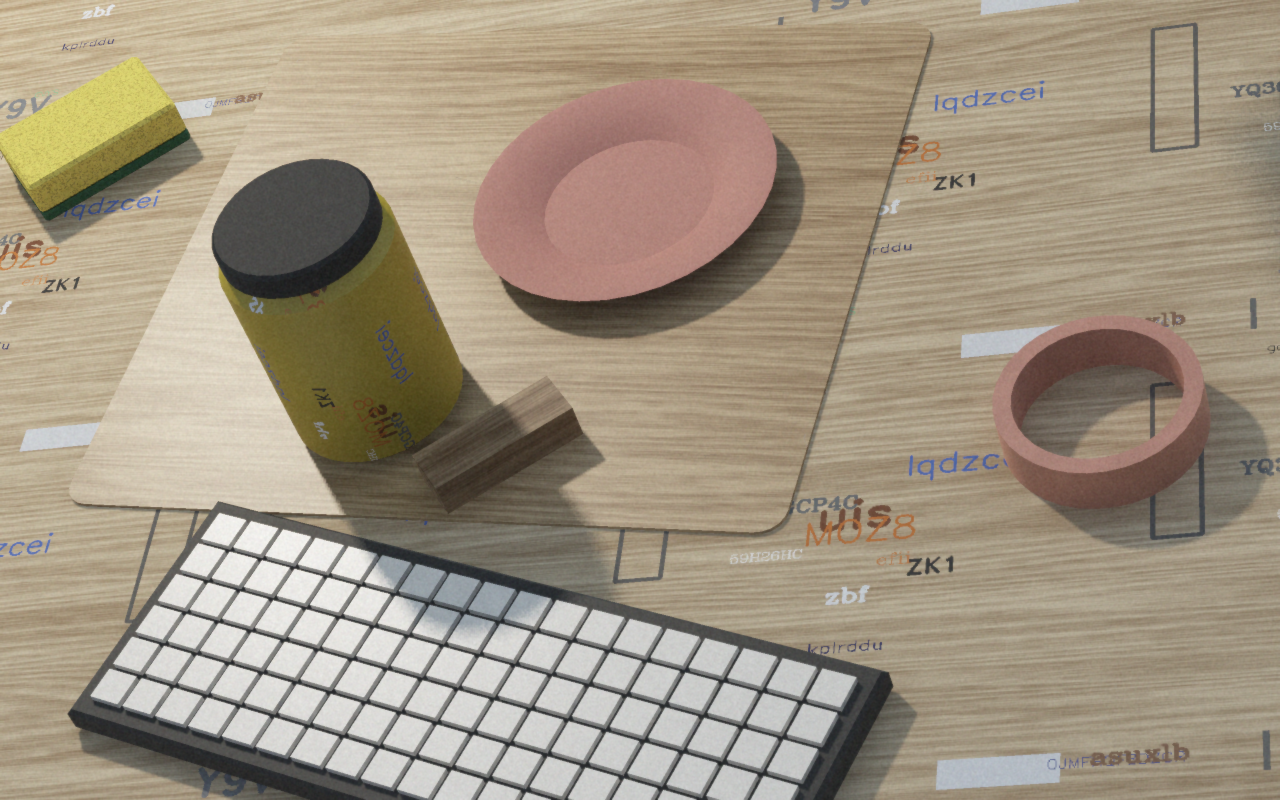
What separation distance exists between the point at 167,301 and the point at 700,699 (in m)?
0.434

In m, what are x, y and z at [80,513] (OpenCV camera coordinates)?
(-0.273, 0.055, 1.470)

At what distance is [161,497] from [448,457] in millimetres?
157

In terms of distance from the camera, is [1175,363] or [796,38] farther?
[796,38]

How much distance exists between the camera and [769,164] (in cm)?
148.2

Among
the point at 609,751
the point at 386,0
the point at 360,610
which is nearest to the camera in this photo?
the point at 609,751

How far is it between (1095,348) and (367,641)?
35.1 cm

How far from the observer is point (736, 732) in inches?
49.28

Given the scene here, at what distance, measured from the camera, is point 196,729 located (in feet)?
4.372

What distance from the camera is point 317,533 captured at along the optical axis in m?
1.397

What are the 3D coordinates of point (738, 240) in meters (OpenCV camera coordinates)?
(0.048, -0.078, 1.473)

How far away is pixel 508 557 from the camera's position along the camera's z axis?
1.374 metres

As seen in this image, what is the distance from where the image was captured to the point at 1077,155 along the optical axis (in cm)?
145.2

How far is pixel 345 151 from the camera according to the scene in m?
1.601

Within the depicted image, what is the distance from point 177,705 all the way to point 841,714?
1.005 feet

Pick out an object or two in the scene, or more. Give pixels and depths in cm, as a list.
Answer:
- keyboard (459,682): 131.1 cm
- plate (624,190): 151.4 cm

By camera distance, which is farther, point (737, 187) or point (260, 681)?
point (737, 187)

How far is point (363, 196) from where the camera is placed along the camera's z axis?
4.489ft
